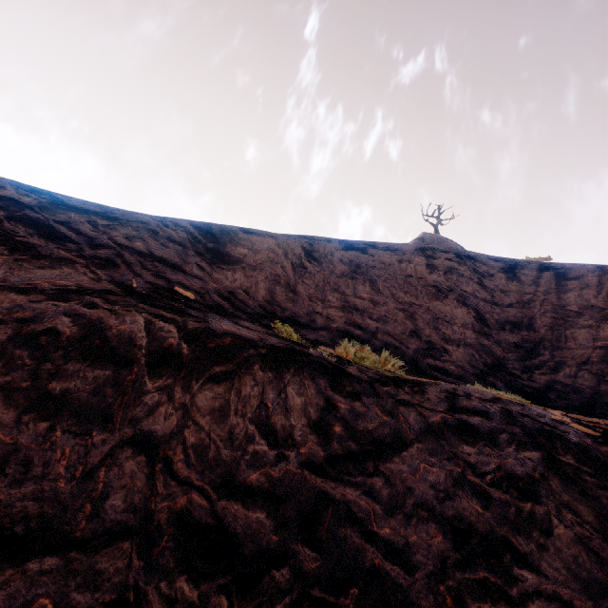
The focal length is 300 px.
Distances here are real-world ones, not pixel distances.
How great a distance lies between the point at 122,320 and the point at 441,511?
148 inches

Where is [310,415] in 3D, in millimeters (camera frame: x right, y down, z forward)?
(71, 1284, 3498)

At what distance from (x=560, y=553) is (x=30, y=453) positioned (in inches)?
180

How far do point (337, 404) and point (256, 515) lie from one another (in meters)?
1.62

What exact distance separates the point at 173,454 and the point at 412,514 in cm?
228

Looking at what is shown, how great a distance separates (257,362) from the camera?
3.69 m

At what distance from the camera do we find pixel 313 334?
676 cm

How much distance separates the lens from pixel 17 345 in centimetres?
267

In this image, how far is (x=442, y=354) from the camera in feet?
25.4

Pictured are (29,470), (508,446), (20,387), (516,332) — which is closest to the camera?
(29,470)

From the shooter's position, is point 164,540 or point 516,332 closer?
point 164,540

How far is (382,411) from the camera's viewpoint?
3.96 meters

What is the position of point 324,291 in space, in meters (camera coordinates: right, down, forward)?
(0.57, -0.36, 8.52)

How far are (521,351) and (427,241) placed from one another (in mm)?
14132

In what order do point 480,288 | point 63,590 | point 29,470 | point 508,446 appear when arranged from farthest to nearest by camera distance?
point 480,288 > point 508,446 > point 29,470 > point 63,590

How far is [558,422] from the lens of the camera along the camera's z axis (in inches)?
187

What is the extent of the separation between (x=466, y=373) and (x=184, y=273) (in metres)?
6.78

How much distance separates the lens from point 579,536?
2992mm

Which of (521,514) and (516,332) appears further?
(516,332)

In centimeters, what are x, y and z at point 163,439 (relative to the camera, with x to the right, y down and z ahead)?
(-123, 119, 267)

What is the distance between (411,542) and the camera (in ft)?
8.67

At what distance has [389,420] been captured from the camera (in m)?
3.84

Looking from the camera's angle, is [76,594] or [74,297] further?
[74,297]
